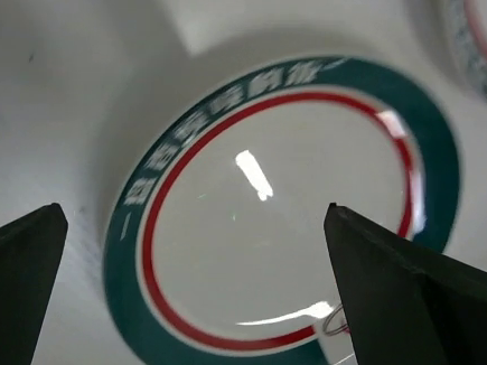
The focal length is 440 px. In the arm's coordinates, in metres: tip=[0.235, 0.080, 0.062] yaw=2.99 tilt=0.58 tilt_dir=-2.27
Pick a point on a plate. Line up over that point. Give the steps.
Plate: pixel (222, 290)
Where the gripper would land: (161, 162)
Error right in the image ≈ 0.031 m
Error up in the image ≈ -0.085 m
Image right, in the arm's axes = (cos(yaw), sin(yaw)) = (cos(2.99), sin(2.99)) = (-0.989, 0.151)
Image up, in the arm's axes = (-sin(yaw), cos(yaw)) = (-0.151, -0.989)
Move = error right * image right + error up * image up = 0.031 * (-0.989, 0.151) + (-0.085) * (-0.151, -0.989) = (-0.018, 0.089) m
New position = tip + move = (0.235, 0.080) + (-0.018, 0.089) = (0.217, 0.169) m
Distance to move = sqrt((-0.018)^2 + 0.089^2) = 0.091 m
Lined up already (within 0.02 m)? 0.091 >= 0.02, so no
